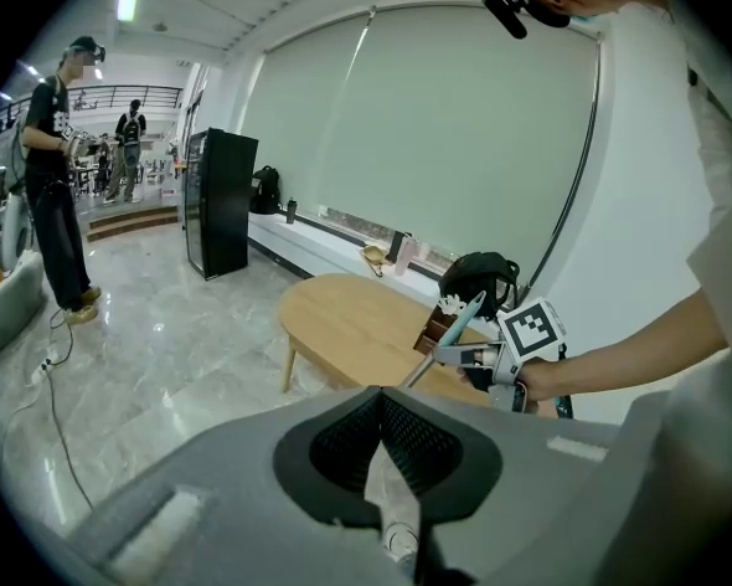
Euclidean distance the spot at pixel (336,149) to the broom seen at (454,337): 62.8 in
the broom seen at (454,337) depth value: 12.1 in
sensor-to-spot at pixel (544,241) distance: 31.4 in
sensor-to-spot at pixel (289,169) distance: 62.1 in
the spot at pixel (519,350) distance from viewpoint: 7.3 in
